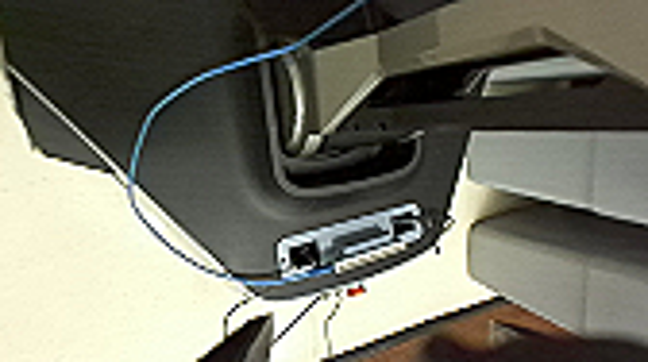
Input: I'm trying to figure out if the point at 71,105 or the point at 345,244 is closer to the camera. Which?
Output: point at 71,105
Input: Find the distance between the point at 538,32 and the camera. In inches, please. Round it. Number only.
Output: 6
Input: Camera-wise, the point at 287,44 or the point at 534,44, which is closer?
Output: point at 534,44
